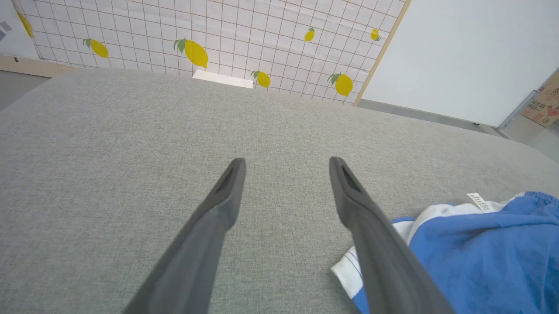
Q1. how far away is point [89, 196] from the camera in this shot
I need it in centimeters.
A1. Depth: 16.2 centimeters.

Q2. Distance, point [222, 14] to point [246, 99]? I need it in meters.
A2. Roughly 0.521 meters in a straight line.

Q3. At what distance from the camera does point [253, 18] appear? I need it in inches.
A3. Close to 27.3 inches.

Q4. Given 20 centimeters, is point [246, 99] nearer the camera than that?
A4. No

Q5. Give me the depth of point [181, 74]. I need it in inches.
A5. Depth: 31.7 inches.

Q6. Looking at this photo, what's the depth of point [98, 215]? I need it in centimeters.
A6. Depth: 15.3 centimeters.

